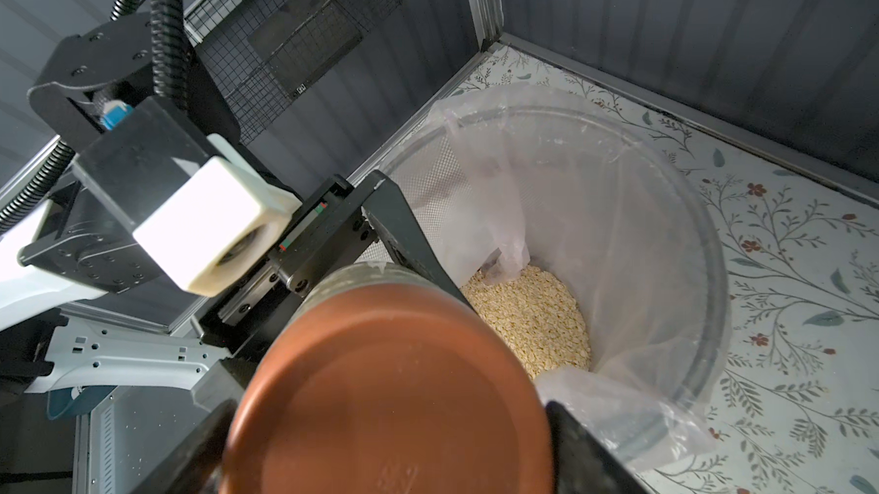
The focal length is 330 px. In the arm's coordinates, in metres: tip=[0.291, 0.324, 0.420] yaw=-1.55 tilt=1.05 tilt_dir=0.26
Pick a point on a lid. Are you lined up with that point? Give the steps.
Lid: at (391, 432)
Going straight down, the gripper lands at: (397, 421)
Offset right in the picture ≈ 0.008 m
Offset up in the picture ≈ -0.003 m
Picture right, in the arm's axes = (cos(yaw), sin(yaw)) = (cos(-1.55), sin(-1.55)) = (0.021, -1.000)
Picture up, in the arm's axes = (-sin(yaw), cos(yaw)) = (1.000, 0.021)
Move = offset right × picture right + offset up × picture up = 0.008 × (0.021, -1.000) + (-0.003) × (1.000, 0.021) = (-0.003, -0.008) m
Target = tip + move = (0.291, 0.324) + (-0.003, -0.008) = (0.288, 0.316) m
Length of the move = √((-0.003)² + (-0.008)²) = 0.009 m
Lined up (within 0.02 m)? 0.009 < 0.02, so yes
